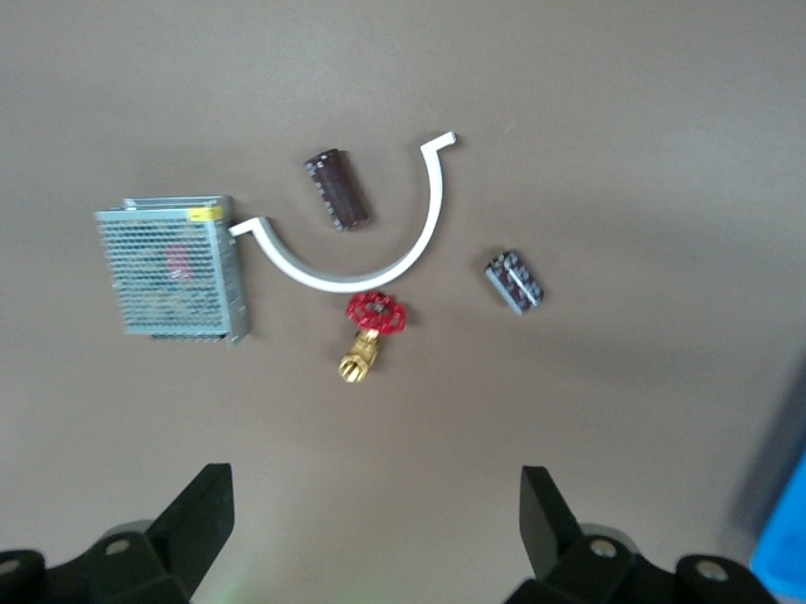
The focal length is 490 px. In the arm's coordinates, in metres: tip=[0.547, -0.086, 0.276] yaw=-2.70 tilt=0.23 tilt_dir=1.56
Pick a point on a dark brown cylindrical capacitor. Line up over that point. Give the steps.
Dark brown cylindrical capacitor: pixel (338, 193)
Going straight down, the gripper lands at: (427, 285)
Offset right in the picture ≈ -0.068 m
Offset up in the picture ≈ 0.082 m
Picture right, in the arm's axes = (cos(yaw), sin(yaw)) = (cos(-2.70), sin(-2.70)) = (-0.904, -0.427)
Picture up, in the arm's axes = (-sin(yaw), cos(yaw)) = (0.427, -0.904)
Move = offset right × picture right + offset up × picture up = -0.068 × (-0.904, -0.427) + 0.082 × (0.427, -0.904) = (0.096, -0.045) m
Target = tip + move = (0.547, -0.086) + (0.096, -0.045) = (0.643, -0.131) m
Distance to move = √(0.096² + (-0.045)²) = 0.106 m
Lined up already (within 0.02 m)? 0.106 ≥ 0.02, so no
